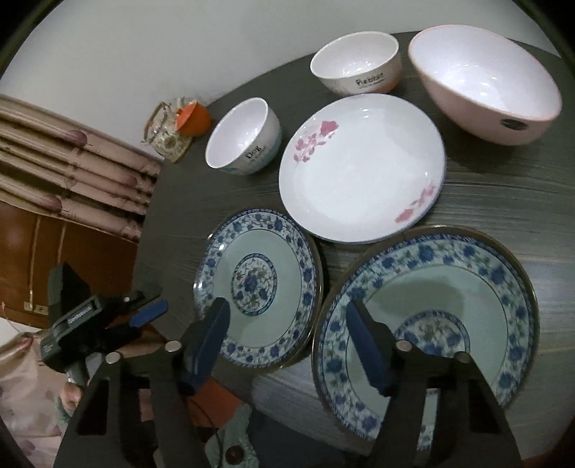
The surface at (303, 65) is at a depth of 12.3in.
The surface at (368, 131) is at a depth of 7.8in.
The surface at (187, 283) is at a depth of 13.5in.
